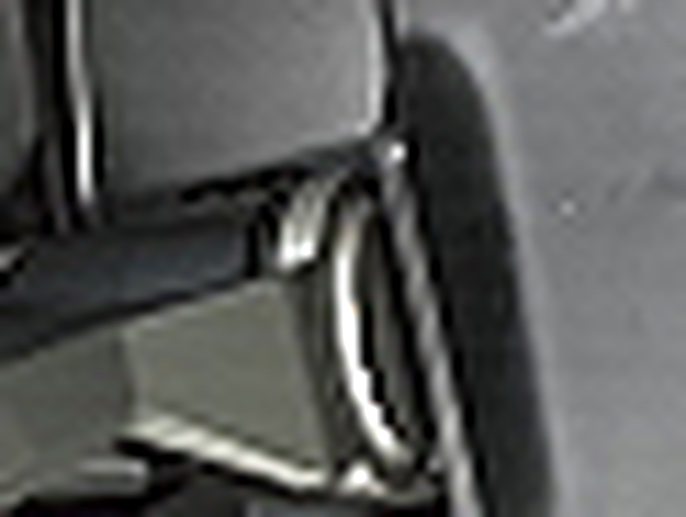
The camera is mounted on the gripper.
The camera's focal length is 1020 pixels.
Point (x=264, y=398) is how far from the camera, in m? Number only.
0.322

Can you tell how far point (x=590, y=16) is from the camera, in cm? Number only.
38.4

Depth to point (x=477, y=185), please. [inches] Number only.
15.7

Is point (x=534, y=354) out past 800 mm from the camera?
No.

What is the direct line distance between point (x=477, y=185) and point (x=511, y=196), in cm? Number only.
1.4

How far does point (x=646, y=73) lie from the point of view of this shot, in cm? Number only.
37.7

